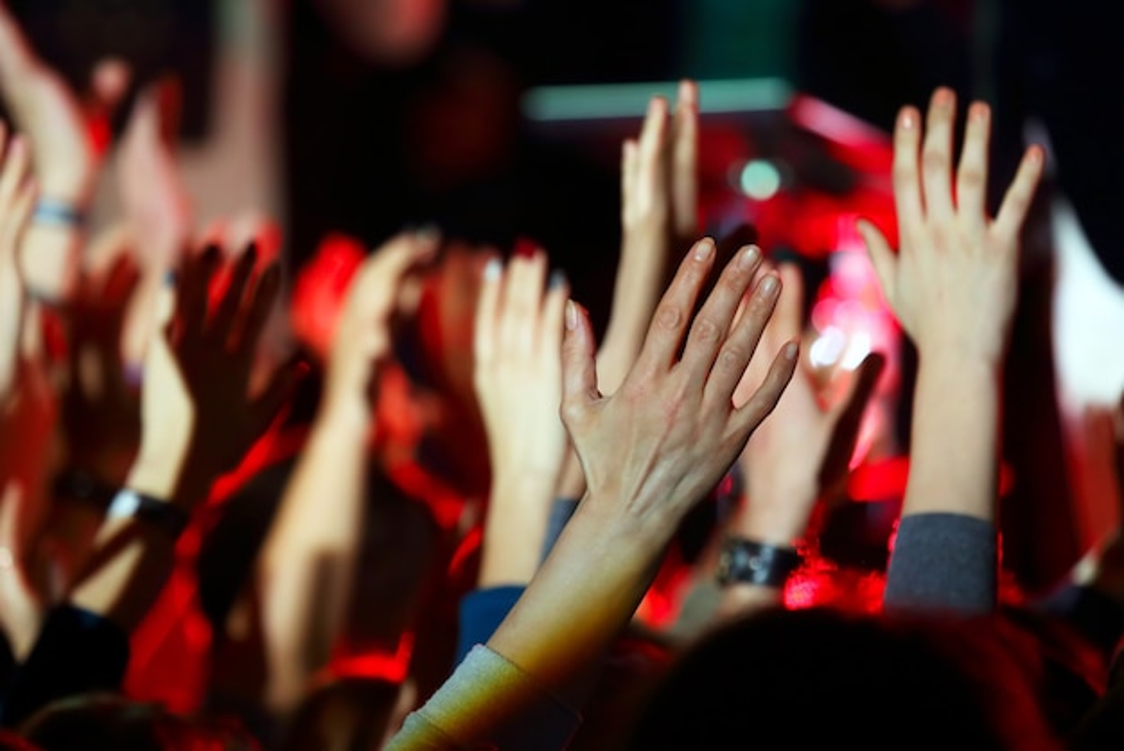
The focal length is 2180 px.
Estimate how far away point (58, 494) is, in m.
2.026
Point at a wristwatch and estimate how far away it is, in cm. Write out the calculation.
Location: (756, 563)
Opposite edges: (719, 561), (799, 565)
Apparent size = sqrt((799 - 719)^2 + (565 - 561)^2) = 80 px
Actual size: about 6.0 cm
Depth = focal length * actual size / apparent size = 2180 * 6.0 / 80 = 163.5 cm
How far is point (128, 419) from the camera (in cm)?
216.0
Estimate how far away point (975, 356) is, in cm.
147.0
